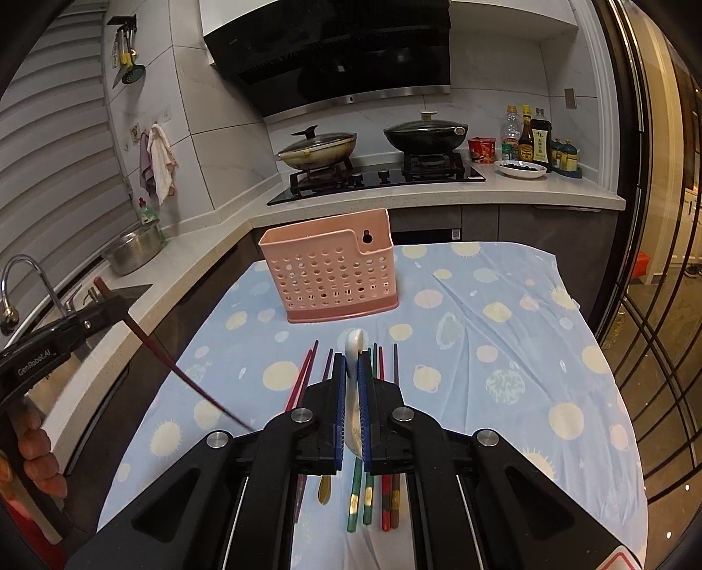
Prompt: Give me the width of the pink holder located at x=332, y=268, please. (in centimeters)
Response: I'd say 17.8 centimeters.

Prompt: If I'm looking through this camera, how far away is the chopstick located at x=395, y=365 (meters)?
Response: About 0.335 meters.

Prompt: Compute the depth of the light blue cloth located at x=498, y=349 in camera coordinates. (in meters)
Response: Close to 0.318 meters.

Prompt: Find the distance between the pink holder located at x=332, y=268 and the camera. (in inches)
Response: Its depth is about 14.9 inches.

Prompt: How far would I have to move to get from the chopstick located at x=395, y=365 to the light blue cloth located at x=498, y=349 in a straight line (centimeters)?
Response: 14.0 centimeters or so.

